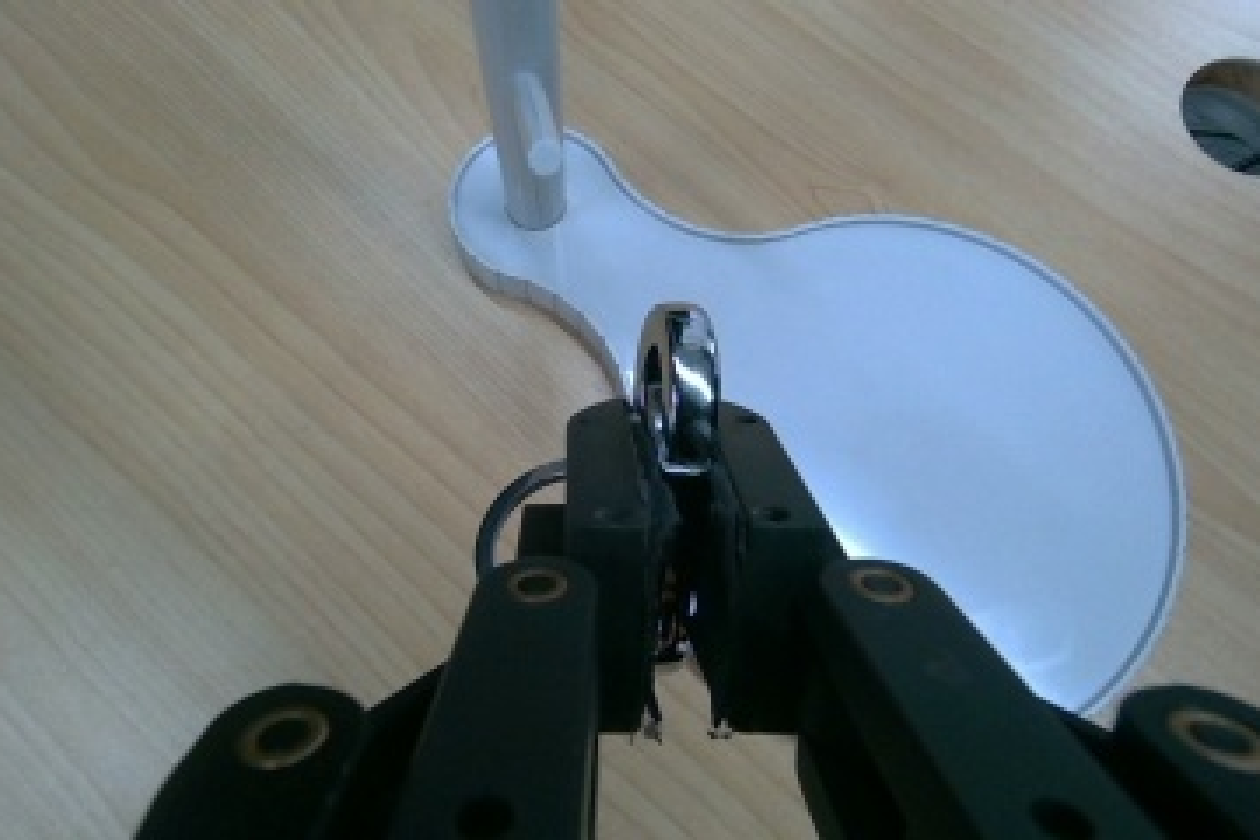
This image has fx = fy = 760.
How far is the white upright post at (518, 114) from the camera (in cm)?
19.5
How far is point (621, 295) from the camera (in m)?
0.25
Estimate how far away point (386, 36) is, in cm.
28.3
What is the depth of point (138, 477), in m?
0.24
